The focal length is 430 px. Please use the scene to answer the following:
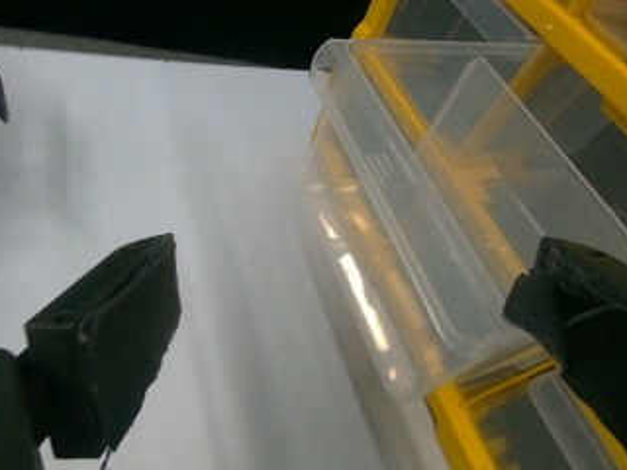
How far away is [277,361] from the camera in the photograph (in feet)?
0.920

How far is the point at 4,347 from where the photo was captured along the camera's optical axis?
0.236 metres

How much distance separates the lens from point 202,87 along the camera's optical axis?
0.419 meters

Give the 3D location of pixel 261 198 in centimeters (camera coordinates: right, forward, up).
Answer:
(-4.4, 35.8, 3.1)

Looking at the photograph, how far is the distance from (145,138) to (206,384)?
0.214 metres

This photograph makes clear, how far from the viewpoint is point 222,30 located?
93.2 cm

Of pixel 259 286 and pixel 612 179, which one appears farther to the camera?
pixel 259 286

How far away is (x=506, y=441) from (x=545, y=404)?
52 millimetres

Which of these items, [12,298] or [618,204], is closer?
[618,204]

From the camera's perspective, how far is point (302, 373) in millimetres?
281

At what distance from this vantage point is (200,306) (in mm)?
286

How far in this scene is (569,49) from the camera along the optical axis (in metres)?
0.185

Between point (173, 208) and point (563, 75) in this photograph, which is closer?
point (563, 75)

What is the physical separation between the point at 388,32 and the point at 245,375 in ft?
0.834

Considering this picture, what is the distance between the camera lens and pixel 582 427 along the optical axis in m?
0.197

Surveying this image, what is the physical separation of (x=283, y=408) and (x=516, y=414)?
0.442ft

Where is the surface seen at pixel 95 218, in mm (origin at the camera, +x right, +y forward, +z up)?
(-155, 300, 12)

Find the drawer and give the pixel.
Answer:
(424, 243)
